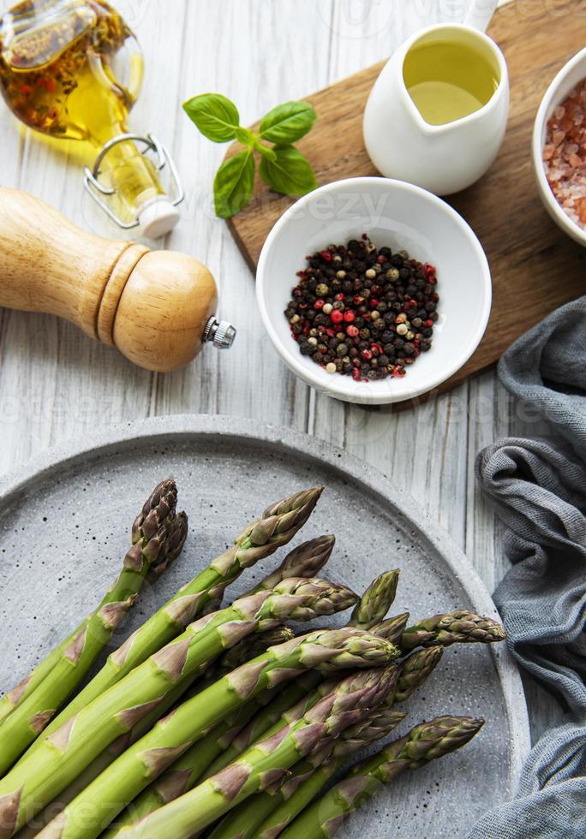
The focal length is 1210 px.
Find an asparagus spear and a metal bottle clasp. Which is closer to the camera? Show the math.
Asparagus spear: pixel (197, 595), depth ≈ 46.3 cm
Metal bottle clasp: pixel (158, 163), depth ≈ 53.9 cm
Compare the depths: 46.3 < 53.9
Closer to the camera: asparagus spear
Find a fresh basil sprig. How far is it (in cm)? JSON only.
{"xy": [254, 143], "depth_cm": 50.3}
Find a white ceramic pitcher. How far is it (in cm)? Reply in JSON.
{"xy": [427, 140], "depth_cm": 47.8}
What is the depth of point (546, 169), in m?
0.502
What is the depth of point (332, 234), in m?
0.515
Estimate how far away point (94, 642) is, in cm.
46.7
